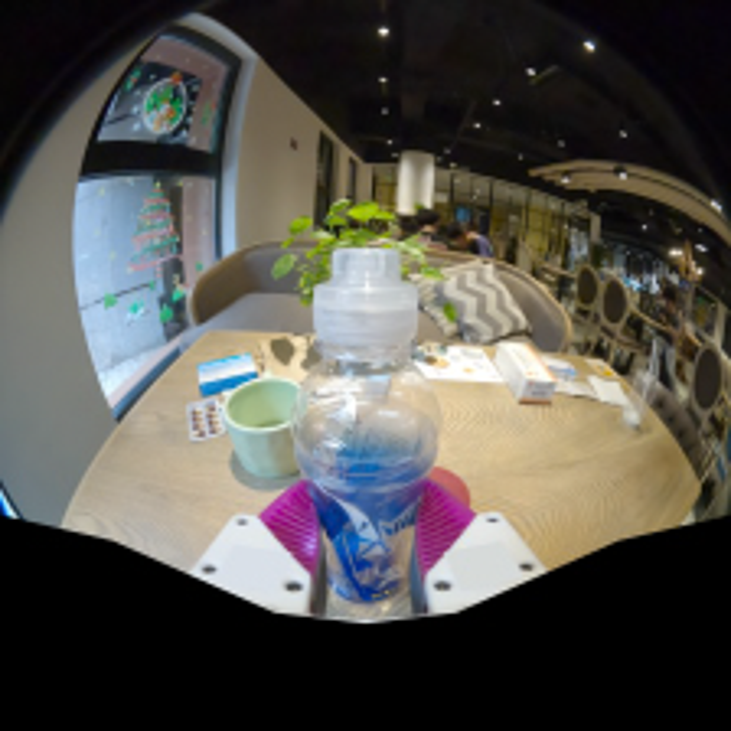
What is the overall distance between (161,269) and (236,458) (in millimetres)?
1295

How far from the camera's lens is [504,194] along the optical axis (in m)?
5.031

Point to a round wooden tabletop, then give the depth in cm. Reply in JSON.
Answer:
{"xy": [148, 474], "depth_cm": 25.9}

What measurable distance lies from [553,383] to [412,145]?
17.804 feet

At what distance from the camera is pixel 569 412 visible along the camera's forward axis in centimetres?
44.3

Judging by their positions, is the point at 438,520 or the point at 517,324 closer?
the point at 438,520

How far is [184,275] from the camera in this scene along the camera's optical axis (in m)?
1.288

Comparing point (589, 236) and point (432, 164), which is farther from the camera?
point (589, 236)

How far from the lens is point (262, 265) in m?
1.464

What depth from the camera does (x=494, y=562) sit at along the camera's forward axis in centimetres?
6.6

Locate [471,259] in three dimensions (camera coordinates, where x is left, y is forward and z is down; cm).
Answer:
(-59.3, 147.3, -59.5)

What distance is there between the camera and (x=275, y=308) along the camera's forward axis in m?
1.306

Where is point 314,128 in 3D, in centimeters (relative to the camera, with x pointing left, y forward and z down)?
(63.9, 252.1, -286.8)

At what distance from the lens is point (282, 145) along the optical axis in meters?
1.864

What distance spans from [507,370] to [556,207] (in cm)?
710.6

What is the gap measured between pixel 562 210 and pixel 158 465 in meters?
7.749

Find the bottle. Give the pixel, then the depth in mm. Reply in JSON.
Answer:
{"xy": [370, 442], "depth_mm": 86}

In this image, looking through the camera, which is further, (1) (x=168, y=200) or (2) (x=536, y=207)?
(2) (x=536, y=207)

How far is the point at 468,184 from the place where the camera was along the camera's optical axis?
5.078m
